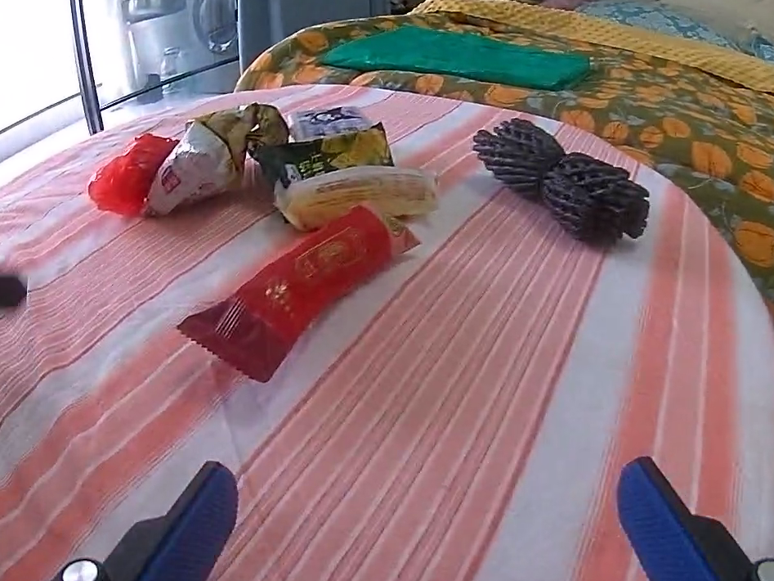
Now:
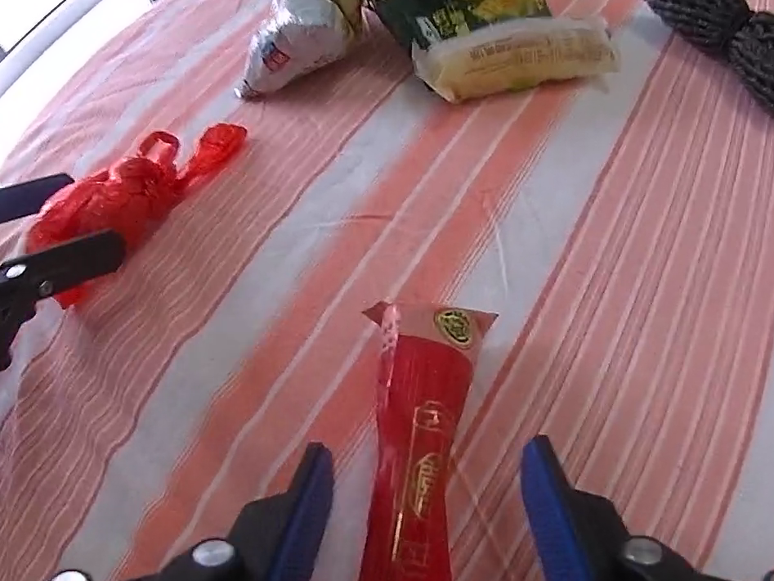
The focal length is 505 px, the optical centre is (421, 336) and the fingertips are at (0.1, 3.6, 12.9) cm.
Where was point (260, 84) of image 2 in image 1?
[156, 203]
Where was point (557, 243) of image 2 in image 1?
[358, 326]
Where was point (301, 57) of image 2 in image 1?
[188, 181]
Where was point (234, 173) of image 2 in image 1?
[122, 265]
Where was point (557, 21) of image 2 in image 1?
[393, 169]
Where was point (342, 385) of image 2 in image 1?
[162, 414]
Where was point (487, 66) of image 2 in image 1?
[329, 200]
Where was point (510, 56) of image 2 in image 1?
[348, 192]
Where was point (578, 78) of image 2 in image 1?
[407, 216]
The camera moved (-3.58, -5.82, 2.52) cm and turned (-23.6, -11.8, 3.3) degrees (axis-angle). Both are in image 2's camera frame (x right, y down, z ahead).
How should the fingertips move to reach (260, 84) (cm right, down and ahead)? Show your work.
Same point in image 1: (156, 203)
Lens distortion: too large to triangulate
Depth by eye ≈ 23.2 cm
Right of the camera ≈ -8.5 cm
Down from the camera ≈ -13.3 cm
From the fingertips = (right, down, depth) - fingertips = (-8.5, -13.3, 23.2) - (0.1, 3.6, 12.9) = (-8.6, -16.9, 10.3) cm
Between the fingers? no
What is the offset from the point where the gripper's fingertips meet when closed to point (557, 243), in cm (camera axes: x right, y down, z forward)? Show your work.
Same point in image 1: (358, 326)
Lens distortion: small
Corrected for the turn = (358, 326) rotated by (23.6, 11.8, -3.3) degrees = (456, 104)
Disparity in y = 104 - 243 = -139 px
Pixels from centre = 104 - 336 = -232 px
Depth = (focal length * move down - pixels from centre * move ahead) / disparity = (505 * (-5.82) - (-232) * 2.52) / (-139) = (-2939.1 - (-584.64)) / (-139) = -2354.46 / (-139) = 16.9 cm
Right of the camera ≈ 4.8 cm
Down from the camera ≈ -3.3 cm
From the fingertips = (right, down, depth) - fingertips = (4.8, -3.3, 16.9) - (0.1, 3.6, 12.9) = (4.7, -6.9, 4.0) cm
Between the fingers? no
